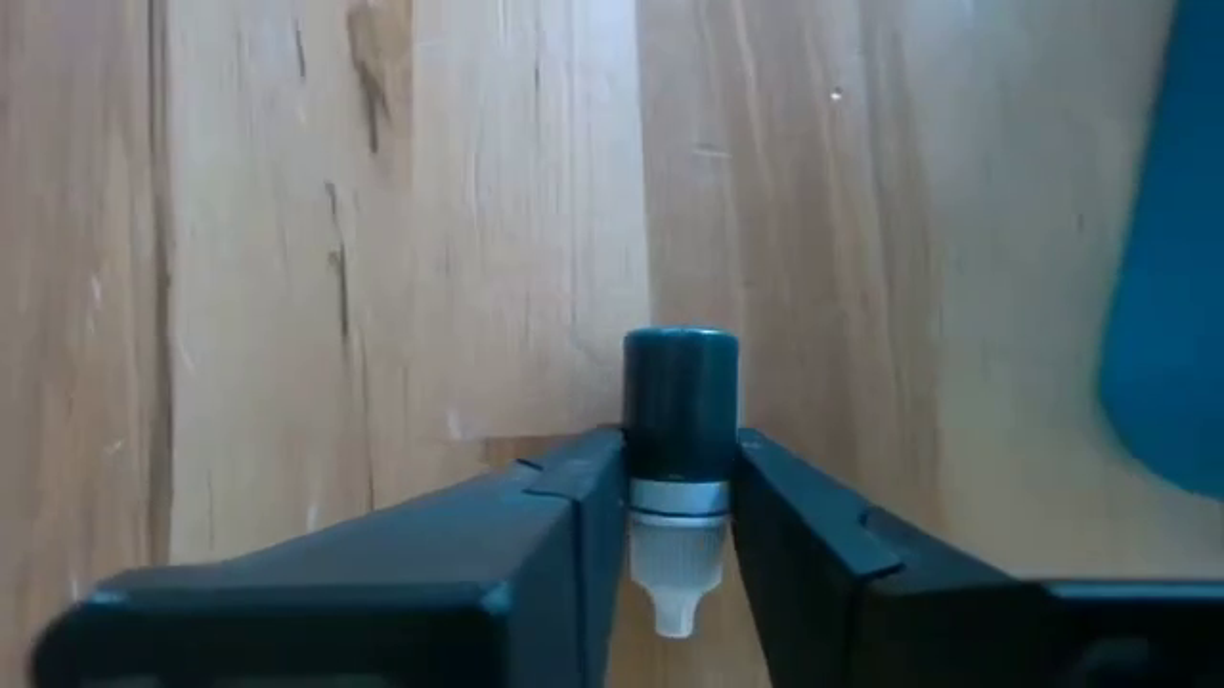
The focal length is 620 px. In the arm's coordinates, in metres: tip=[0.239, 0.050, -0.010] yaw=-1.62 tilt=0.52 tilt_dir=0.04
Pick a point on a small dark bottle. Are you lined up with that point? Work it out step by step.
Small dark bottle: pixel (681, 400)
Going straight down, the gripper lands at: (684, 451)
Gap right in the picture ≈ -0.001 m
Gap up in the picture ≈ 0.008 m
Picture right, in the arm's axes = (cos(yaw), sin(yaw)) = (cos(-1.62), sin(-1.62)) = (-0.049, -0.999)
Picture up, in the arm's axes = (-sin(yaw), cos(yaw)) = (0.999, -0.049)
Move = gap right * picture right + gap up * picture up = -0.001 * (-0.049, -0.999) + 0.008 * (0.999, -0.049) = (0.008, 0.001) m
New position = tip + move = (0.239, 0.050) + (0.008, 0.001) = (0.247, 0.051) m
Distance to move = sqrt(0.008^2 + 0.001^2) = 0.008 m
Lined up (within 0.02 m)? 0.008 < 0.02, so yes
